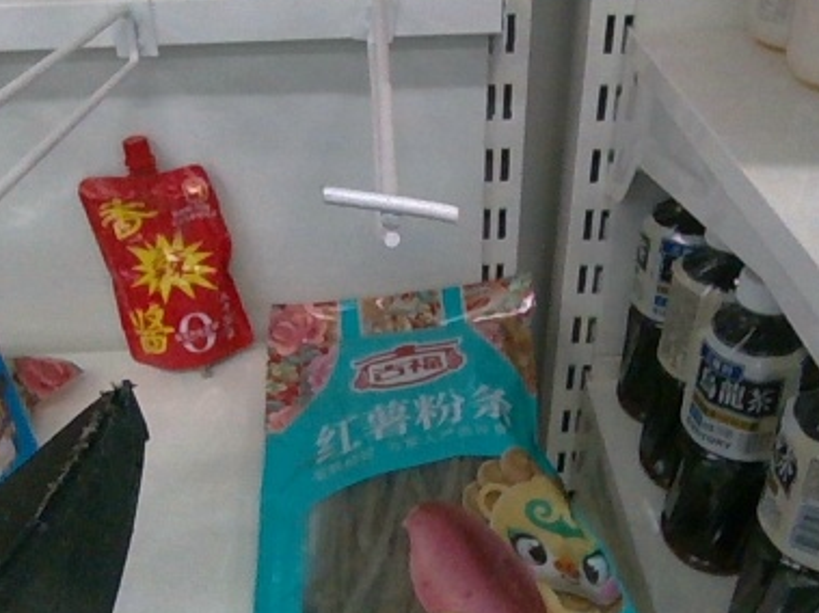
Let's figure out how wide the red pouch at (165, 270) is. [inches] Number only.
3.5
What's the range from the camera to the teal snack packet at (441, 557) in inches? Number only.
17.2
